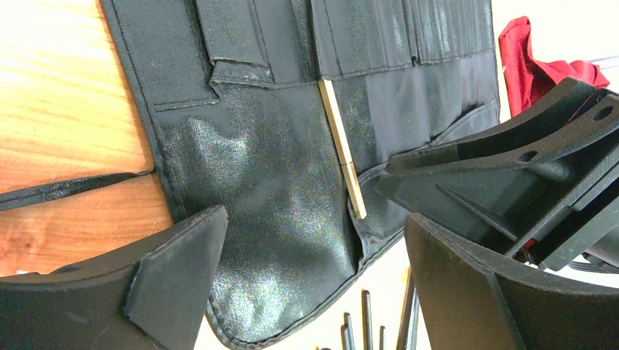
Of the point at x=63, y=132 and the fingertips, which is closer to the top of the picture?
the point at x=63, y=132
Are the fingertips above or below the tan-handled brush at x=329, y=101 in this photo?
below
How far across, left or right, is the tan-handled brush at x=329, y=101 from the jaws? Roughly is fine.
8 mm right
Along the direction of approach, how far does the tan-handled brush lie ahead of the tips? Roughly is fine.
about 82 mm
